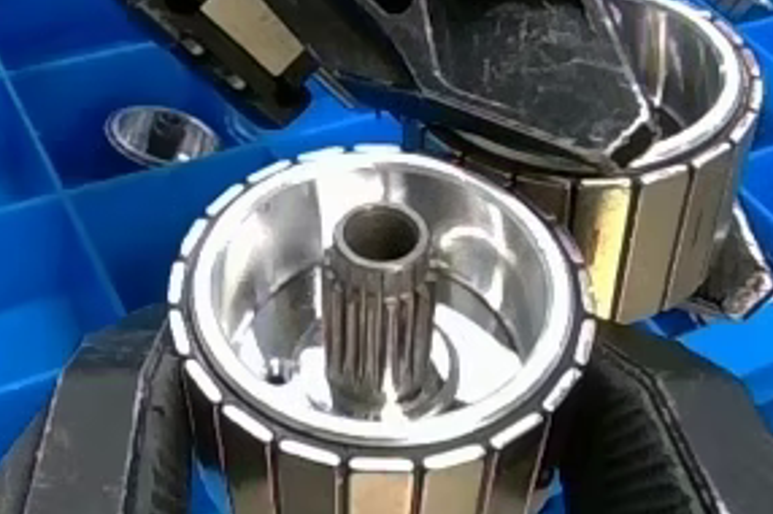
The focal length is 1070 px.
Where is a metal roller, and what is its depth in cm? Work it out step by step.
Position in the image: (385, 371)
Edge pixels: (171, 292), (547, 430)
Apparent size = √((547 - 171)² + (430 - 292)²) = 401 px
Real size ≈ 3.3 cm
Depth = focal length × real size / apparent size = 1070 × 3.3 / 401 = 8.8 cm
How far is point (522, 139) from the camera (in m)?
0.100
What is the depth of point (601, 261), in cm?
10.2
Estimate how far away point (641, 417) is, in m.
0.076
